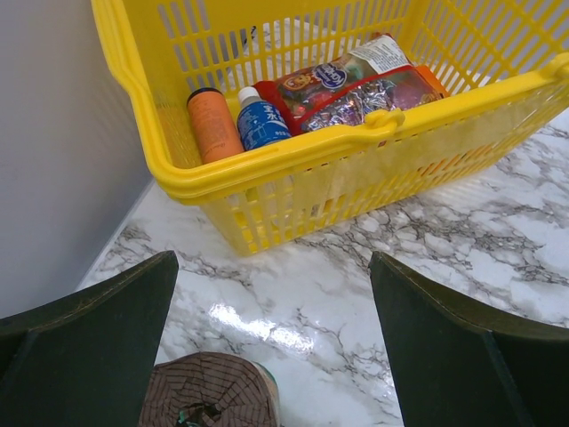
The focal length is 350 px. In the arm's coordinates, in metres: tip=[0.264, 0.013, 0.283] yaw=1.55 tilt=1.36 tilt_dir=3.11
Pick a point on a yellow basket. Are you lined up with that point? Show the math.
Yellow basket: at (268, 196)
Where the gripper would land, going straight down: (271, 346)
Error right in the image ~ -0.005 m
Error up in the image ~ 0.089 m
Image right, in the arm's axes = (cos(yaw), sin(yaw)) = (cos(1.55), sin(1.55)) = (0.021, 1.000)
Image up, in the arm's axes = (-sin(yaw), cos(yaw)) = (-1.000, 0.021)
Move = error right * image right + error up * image up = -0.005 * (0.021, 1.000) + 0.089 * (-1.000, 0.021) = (-0.089, -0.003) m
New position = tip + move = (0.264, 0.013) + (-0.089, -0.003) = (0.175, 0.010) m
Length of the move = sqrt((-0.089)**2 + (-0.003)**2) = 0.089 m
Lined up (within 0.02 m)? 0.089 >= 0.02, so no
